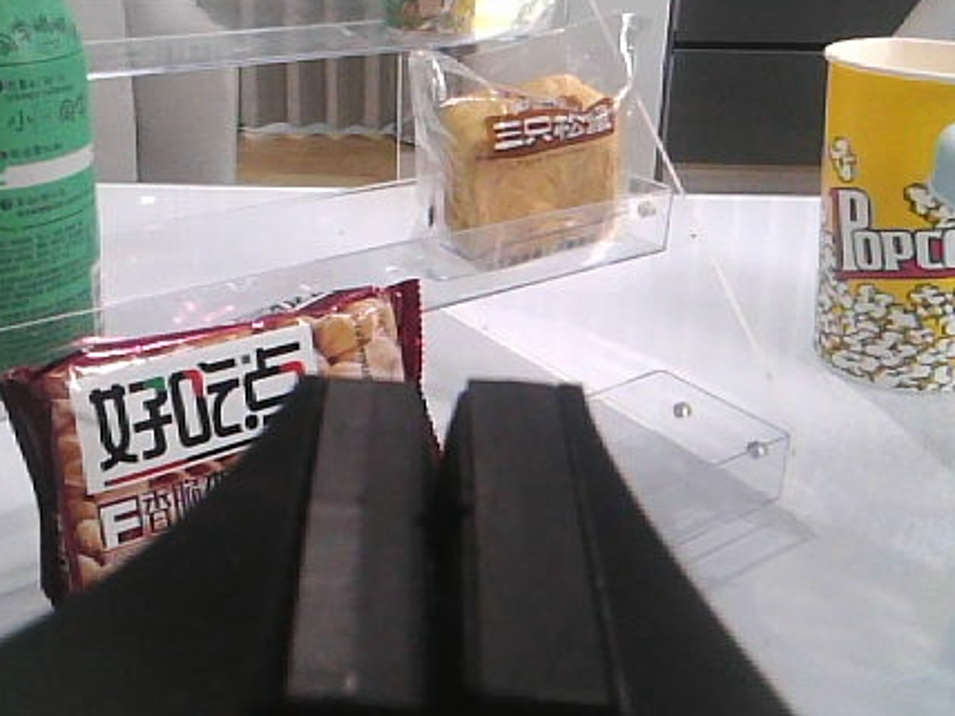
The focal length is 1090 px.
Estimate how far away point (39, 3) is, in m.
0.337
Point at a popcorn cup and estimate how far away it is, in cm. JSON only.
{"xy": [931, 237], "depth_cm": 56.8}
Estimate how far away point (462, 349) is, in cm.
64.7
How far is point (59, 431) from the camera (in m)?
0.320
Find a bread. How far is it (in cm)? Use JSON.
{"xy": [529, 159], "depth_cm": 46.1}
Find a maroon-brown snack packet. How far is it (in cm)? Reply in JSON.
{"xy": [206, 438], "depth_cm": 34.1}
